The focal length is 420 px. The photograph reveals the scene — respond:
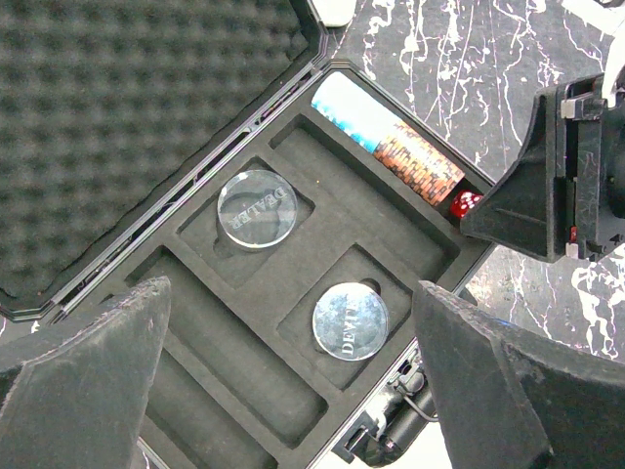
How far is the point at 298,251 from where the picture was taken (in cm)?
32.2

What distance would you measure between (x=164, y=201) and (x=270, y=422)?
0.183m

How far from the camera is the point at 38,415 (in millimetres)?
71

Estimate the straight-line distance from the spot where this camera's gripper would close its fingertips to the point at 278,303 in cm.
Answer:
16.6

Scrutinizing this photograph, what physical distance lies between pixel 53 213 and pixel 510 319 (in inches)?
14.90

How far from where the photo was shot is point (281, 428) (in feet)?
0.984

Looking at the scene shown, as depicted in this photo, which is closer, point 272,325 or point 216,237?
point 272,325

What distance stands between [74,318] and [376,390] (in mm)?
241

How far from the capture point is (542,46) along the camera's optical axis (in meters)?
0.457

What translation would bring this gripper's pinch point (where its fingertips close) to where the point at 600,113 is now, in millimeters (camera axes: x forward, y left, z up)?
(58, -147, 77)

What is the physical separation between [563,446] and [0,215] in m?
0.315

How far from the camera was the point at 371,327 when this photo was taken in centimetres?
31.8

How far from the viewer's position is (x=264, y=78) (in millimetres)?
349

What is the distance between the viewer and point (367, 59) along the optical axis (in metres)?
0.435

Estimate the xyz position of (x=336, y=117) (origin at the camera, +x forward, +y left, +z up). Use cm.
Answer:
(35.1, -1.9, 9.7)

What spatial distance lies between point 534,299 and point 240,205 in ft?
0.901

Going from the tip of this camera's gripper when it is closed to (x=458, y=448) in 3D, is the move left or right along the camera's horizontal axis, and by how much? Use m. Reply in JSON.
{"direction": "right", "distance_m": 0.046}

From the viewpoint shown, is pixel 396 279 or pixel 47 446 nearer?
pixel 47 446

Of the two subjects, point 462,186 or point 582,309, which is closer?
point 462,186

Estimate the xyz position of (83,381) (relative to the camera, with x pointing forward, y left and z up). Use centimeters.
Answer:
(8.7, 4.9, -3.1)

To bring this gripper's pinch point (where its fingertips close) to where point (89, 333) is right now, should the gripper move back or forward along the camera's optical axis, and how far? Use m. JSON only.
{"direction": "back", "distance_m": 0.058}

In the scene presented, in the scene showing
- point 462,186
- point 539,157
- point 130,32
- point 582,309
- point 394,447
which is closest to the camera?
point 539,157

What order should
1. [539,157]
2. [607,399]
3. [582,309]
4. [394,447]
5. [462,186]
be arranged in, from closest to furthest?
[607,399], [539,157], [394,447], [462,186], [582,309]

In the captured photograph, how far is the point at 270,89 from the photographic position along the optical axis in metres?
0.352

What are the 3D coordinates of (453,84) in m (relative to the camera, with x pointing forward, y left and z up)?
(0.436, -0.144, 0.153)

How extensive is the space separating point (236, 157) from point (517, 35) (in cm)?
33.9

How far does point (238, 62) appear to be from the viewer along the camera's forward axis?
327mm
